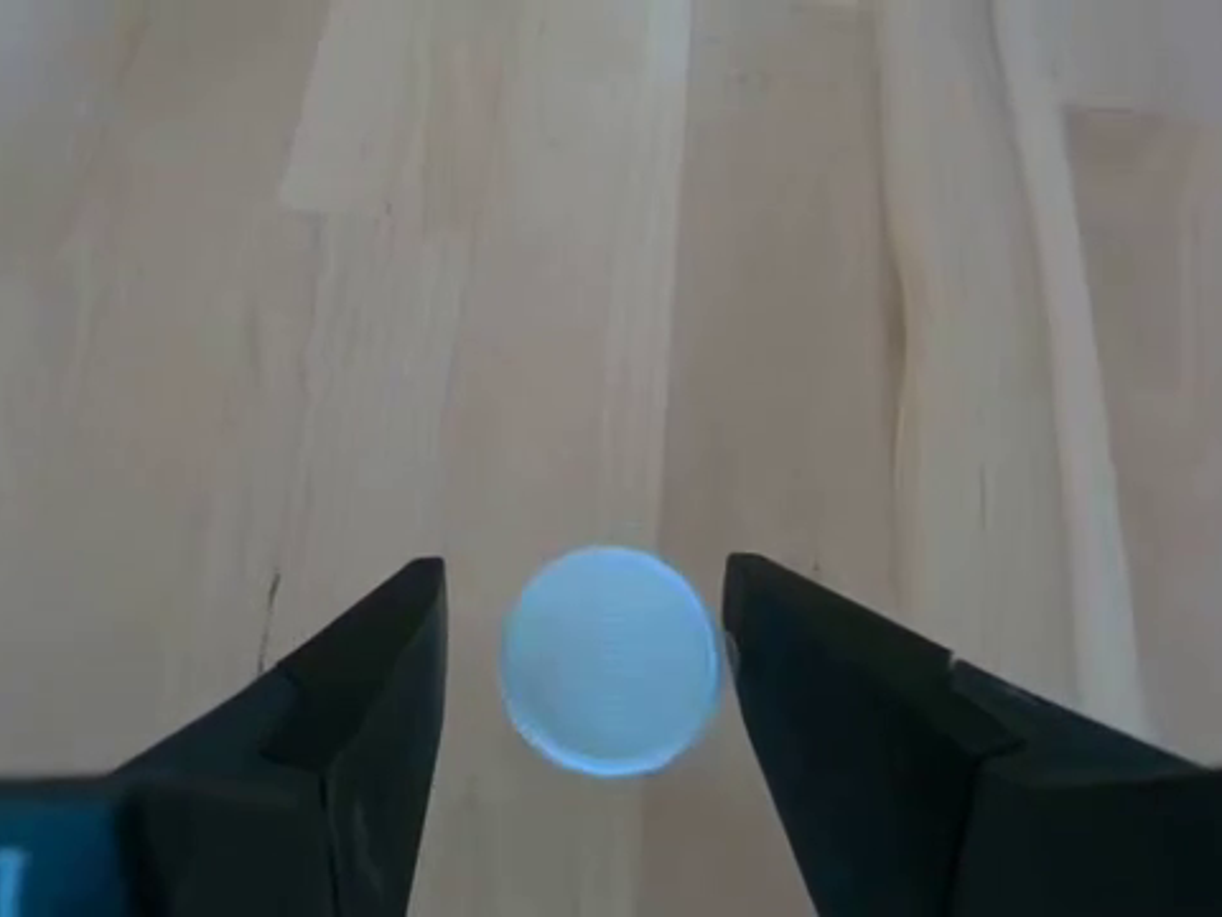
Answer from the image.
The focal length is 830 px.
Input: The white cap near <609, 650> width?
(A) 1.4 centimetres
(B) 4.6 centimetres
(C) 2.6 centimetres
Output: C
